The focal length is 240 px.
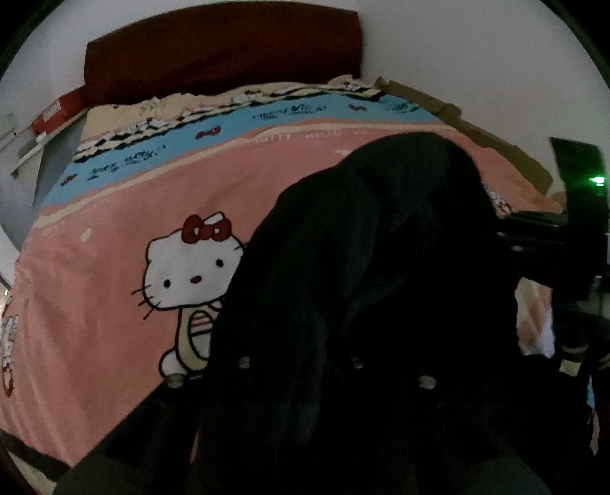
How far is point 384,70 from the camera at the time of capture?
3.032 feet

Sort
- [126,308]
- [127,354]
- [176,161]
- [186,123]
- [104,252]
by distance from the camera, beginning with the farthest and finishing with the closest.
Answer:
[186,123] → [176,161] → [104,252] → [126,308] → [127,354]

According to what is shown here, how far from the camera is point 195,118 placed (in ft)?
2.055

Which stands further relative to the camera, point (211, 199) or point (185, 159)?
point (185, 159)

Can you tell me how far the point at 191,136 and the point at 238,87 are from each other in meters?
0.551

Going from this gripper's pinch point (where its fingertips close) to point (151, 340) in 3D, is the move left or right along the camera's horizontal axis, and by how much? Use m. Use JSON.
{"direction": "left", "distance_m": 0.151}

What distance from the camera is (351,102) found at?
2.561 feet

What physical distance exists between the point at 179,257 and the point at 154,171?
294mm

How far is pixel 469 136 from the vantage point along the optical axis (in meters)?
0.647

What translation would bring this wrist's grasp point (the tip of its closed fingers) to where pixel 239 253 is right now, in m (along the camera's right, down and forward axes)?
(-0.075, -0.038, 0.149)

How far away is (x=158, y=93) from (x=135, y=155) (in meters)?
0.518

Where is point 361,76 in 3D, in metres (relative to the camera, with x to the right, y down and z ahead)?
(0.366, -1.093, 1.081)

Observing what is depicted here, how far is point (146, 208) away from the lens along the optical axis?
33.0 centimetres

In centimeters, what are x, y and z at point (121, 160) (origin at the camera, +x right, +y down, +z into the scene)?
(-50.6, -26.7, 47.2)

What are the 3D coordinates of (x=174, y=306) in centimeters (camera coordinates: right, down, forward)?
(-13.6, 5.4, 22.0)

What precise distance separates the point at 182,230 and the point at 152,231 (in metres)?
0.054

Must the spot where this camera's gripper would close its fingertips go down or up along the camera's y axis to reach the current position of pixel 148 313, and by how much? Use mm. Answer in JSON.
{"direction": "down", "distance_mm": 28}

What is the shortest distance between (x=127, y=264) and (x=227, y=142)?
0.376 meters

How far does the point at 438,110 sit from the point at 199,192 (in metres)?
1.011

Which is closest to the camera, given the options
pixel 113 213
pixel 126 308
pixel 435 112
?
pixel 126 308

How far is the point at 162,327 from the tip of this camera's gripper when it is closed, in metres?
0.163

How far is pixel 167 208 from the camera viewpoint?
0.330 metres

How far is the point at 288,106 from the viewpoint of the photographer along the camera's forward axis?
69.1cm

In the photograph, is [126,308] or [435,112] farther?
[435,112]

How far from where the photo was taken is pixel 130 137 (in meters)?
0.566

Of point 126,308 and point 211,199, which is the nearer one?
point 126,308

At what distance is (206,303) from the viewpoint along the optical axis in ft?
0.749
